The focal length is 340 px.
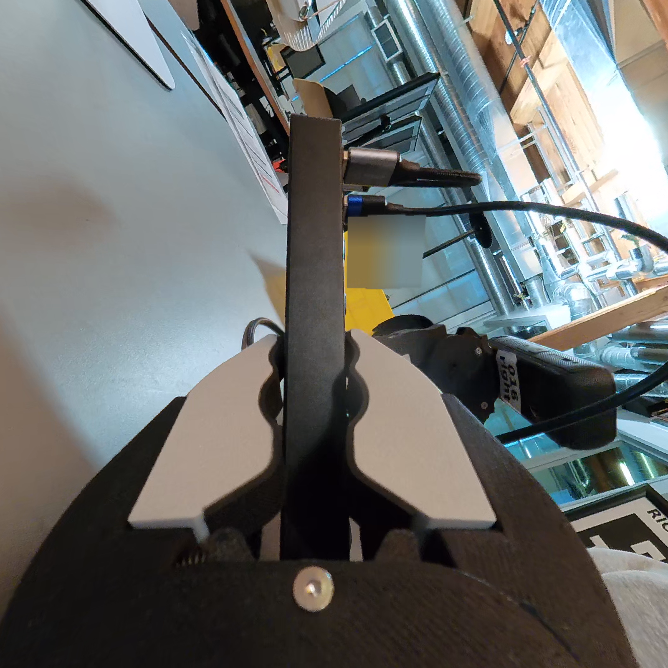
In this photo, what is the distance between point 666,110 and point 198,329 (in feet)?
10.202

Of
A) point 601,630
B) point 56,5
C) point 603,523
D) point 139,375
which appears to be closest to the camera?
point 601,630

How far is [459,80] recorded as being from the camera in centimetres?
469.3

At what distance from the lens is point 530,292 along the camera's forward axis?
518.2cm

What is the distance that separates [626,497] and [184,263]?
3.469ft

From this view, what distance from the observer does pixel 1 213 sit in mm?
110

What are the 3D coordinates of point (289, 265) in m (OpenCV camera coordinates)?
(-0.016, -0.023, 0.118)

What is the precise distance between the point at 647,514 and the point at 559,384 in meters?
0.899

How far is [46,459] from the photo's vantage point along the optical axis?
0.087 metres

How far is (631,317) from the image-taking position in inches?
105.33

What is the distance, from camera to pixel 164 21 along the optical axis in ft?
1.432

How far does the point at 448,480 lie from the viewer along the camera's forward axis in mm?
69

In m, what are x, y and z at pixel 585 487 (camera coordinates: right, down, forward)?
(3.135, 1.944, 4.245)

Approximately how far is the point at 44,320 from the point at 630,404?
501.0cm

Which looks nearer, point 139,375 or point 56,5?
point 139,375

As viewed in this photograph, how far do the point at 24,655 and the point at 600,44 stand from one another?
3.285 m

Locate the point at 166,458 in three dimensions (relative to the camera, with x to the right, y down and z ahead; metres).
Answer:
(-0.038, 0.028, 0.071)

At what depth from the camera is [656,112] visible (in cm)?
219.2

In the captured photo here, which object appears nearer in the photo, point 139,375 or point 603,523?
point 139,375

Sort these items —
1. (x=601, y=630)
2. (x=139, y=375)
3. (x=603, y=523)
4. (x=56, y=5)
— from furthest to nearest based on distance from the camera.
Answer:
(x=603, y=523) > (x=56, y=5) > (x=139, y=375) > (x=601, y=630)

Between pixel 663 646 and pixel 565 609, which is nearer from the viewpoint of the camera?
pixel 565 609

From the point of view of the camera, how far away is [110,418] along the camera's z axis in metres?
0.111

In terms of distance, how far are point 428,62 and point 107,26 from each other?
6.342 m
